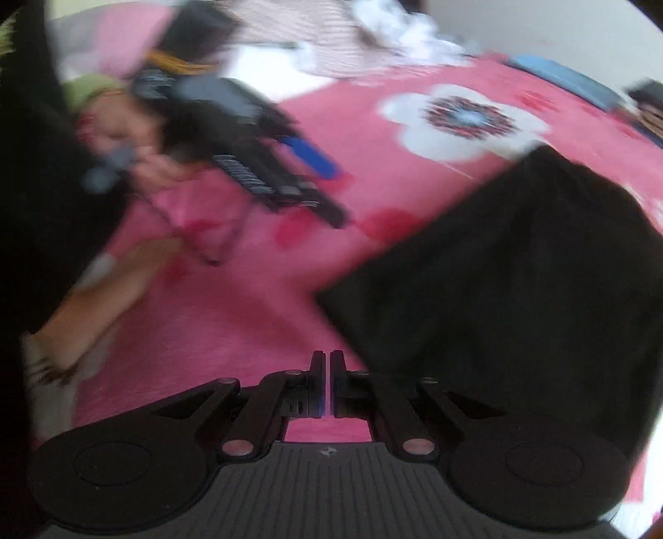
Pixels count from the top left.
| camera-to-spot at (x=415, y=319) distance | 18 centimetres |
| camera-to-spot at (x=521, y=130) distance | 33 centimetres |
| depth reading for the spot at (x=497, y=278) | 19 centimetres |
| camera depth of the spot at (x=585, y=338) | 15 centimetres |
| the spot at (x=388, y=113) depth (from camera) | 38 centimetres |
